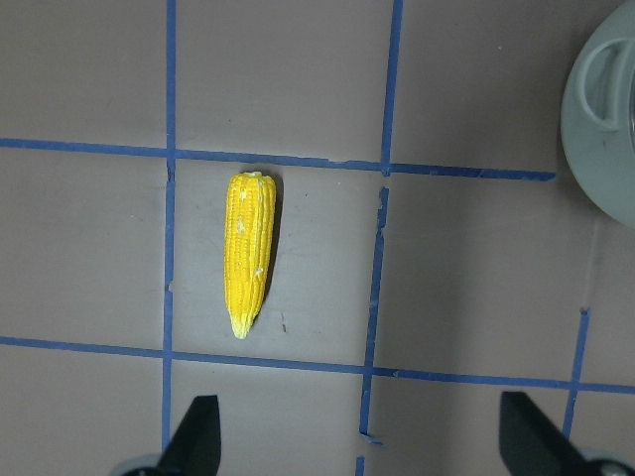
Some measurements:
(1) what depth is the spot at (182, 115) at
(Unit: cm) A rough figure will do.
Solution: 49cm.
(2) depth of the spot at (248, 197)
(Unit: cm) A rough figure will do.
Solution: 46cm.
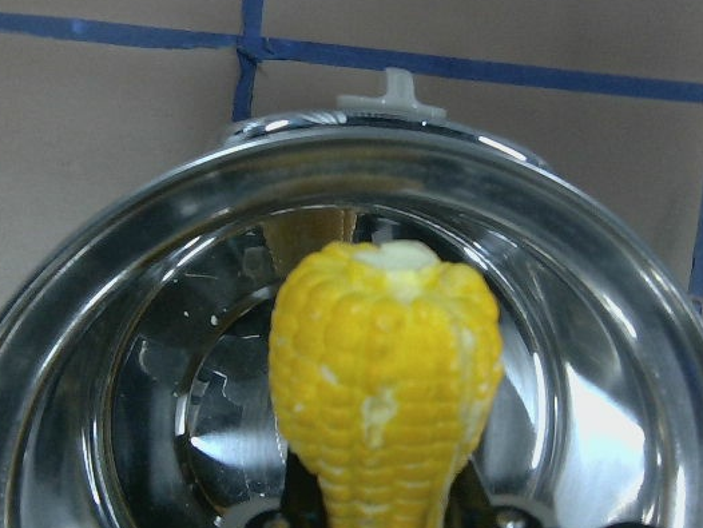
(3) what depth is the spot at (282, 369) at
(Unit: cm) A rough figure will do.
Solution: 13cm.
(4) depth of the spot at (190, 473)
(Unit: cm) A rough figure will do.
Solution: 26cm.
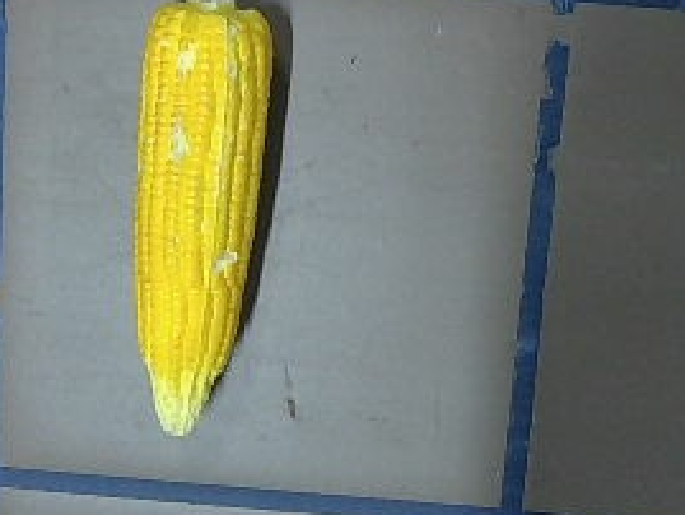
(5) what depth is the spot at (620, 327) at
(Unit: cm) A rough figure will do.
Solution: 51cm.
(6) depth of the spot at (230, 172)
(Unit: cm) A rough figure will do.
Solution: 47cm.
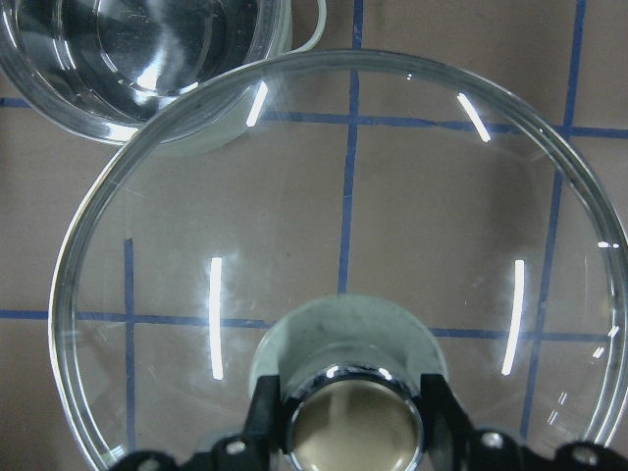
(7) what depth is the spot at (391, 93) at
(Unit: cm) A rough figure will do.
Solution: 49cm.
(8) depth of the spot at (409, 335)
(Unit: cm) A rough figure will do.
Solution: 15cm.
